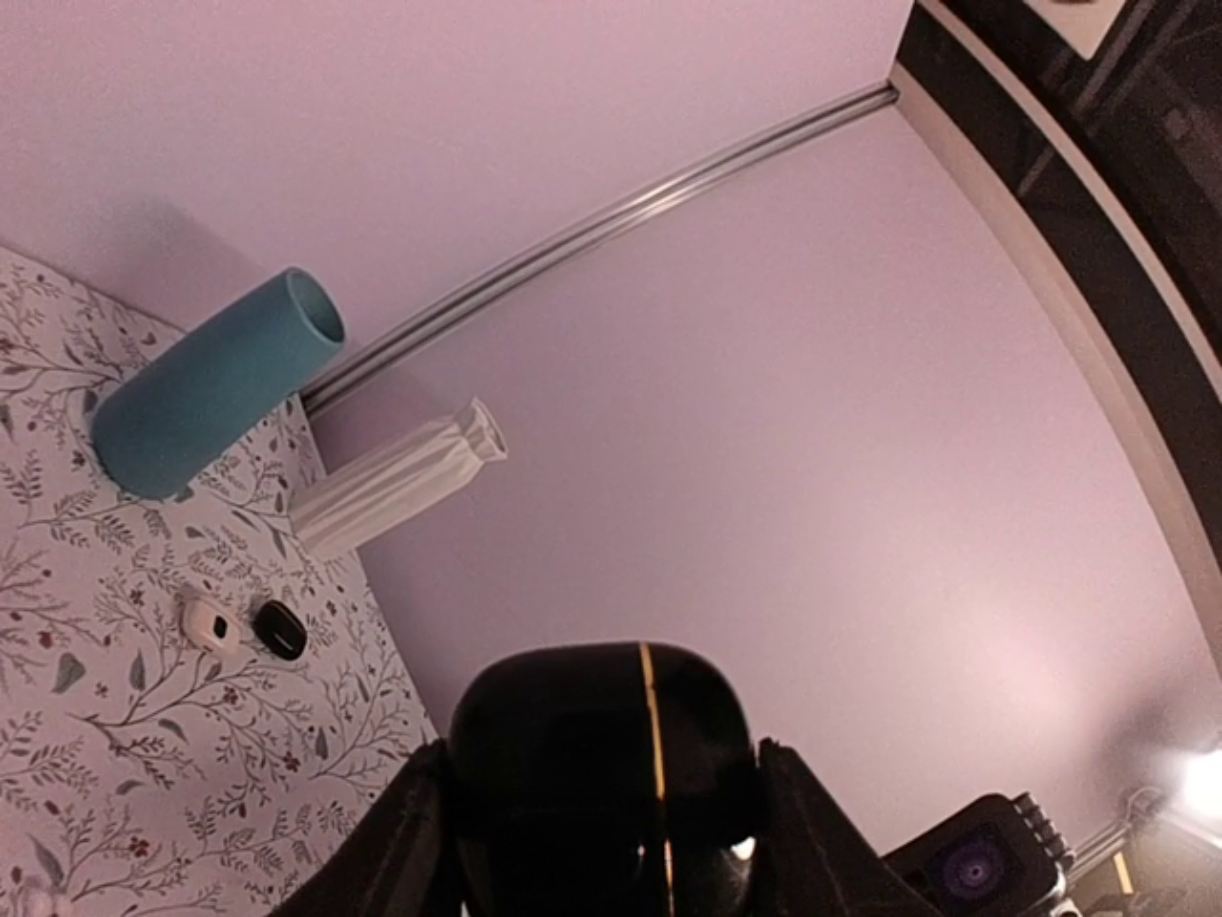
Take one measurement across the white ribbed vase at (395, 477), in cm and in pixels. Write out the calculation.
Real size ≈ 7.8 cm
Opposite edges: (378, 447), (415, 514)
Size in pixels = √((415 - 378)² + (514 - 447)²) = 77 px
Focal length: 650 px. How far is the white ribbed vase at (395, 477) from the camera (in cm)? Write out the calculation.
Depth = focal length × real size / size in pixels = 650 × 7.8 / 77 = 65.8 cm
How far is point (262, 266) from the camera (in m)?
0.58
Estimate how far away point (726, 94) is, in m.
0.69
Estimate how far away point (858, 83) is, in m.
0.76
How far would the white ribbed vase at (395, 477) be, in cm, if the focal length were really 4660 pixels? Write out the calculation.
Depth = focal length × real size / size in pixels = 4660 × 7.8 / 77 = 472.1 cm
